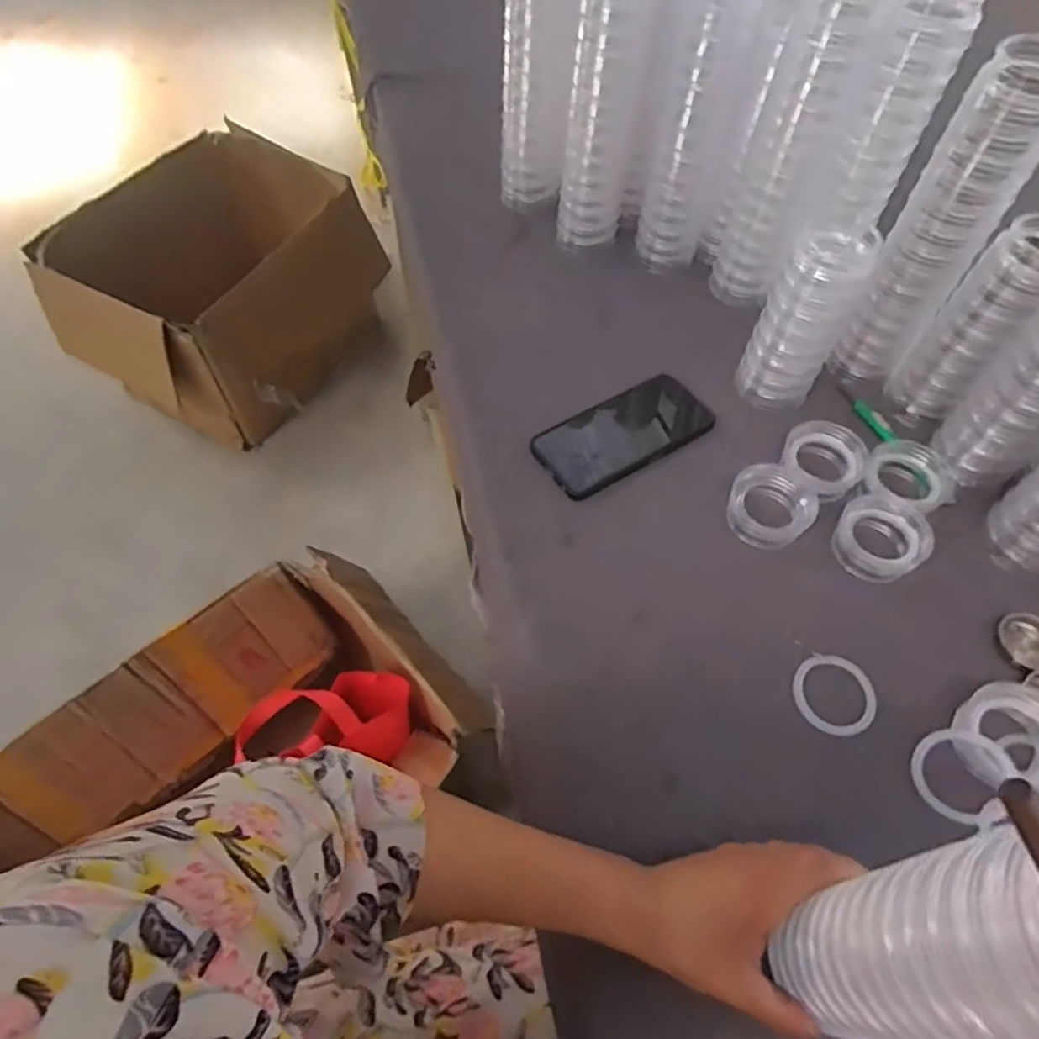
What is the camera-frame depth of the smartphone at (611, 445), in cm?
59.9
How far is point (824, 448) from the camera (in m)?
0.564
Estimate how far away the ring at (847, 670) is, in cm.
47.9
